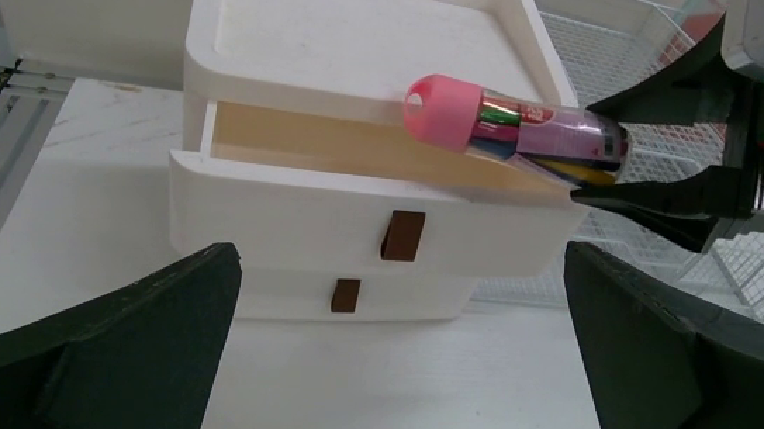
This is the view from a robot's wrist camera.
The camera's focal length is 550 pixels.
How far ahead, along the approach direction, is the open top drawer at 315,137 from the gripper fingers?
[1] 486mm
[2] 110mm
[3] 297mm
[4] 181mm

4

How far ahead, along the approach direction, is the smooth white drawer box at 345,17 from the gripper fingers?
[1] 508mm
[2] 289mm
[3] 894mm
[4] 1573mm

2

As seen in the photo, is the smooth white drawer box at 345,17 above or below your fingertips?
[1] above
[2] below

1

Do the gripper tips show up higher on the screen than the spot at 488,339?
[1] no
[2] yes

2

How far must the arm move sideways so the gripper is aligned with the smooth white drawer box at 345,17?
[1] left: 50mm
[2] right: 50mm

1

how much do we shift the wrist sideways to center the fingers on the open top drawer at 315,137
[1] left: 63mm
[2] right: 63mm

1

